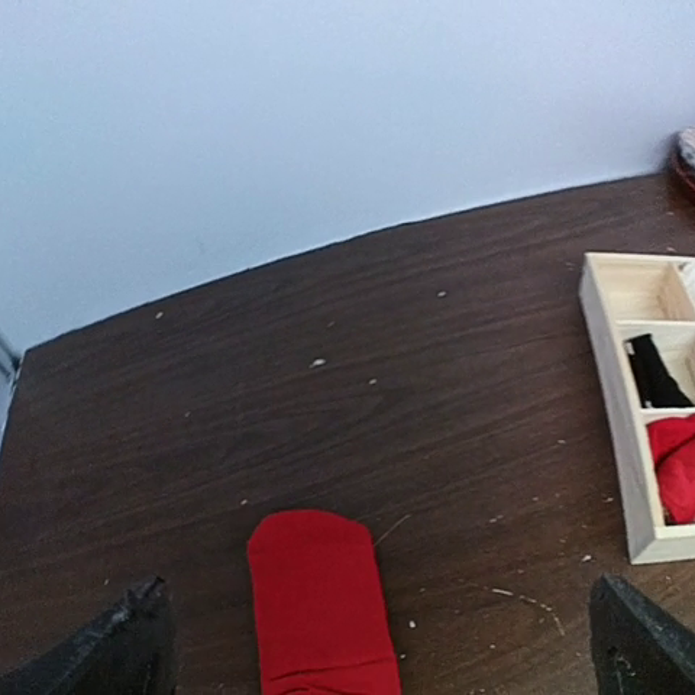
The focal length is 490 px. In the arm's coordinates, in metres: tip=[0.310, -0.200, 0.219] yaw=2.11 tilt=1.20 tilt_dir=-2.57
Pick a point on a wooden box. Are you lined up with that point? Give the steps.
Wooden box: at (633, 296)
Going straight down, the gripper lands at: (417, 691)
Error right in the picture ~ 0.222 m
Error up in the picture ~ 0.313 m
Picture right, in the arm's axes = (cos(yaw), sin(yaw)) = (cos(2.11), sin(2.11)) = (-0.513, 0.858)
Picture up, in the arm's axes = (-sin(yaw), cos(yaw)) = (-0.858, -0.513)
Move = error right * picture right + error up * picture up = 0.222 * (-0.513, 0.858) + 0.313 * (-0.858, -0.513) = (-0.382, 0.030) m
Target = tip + move = (0.310, -0.200) + (-0.382, 0.030) = (-0.072, -0.170) m
Length of the move = sqrt((-0.382)**2 + 0.030**2) = 0.383 m
Lined up (within 0.02 m)? 0.383 >= 0.02, so no
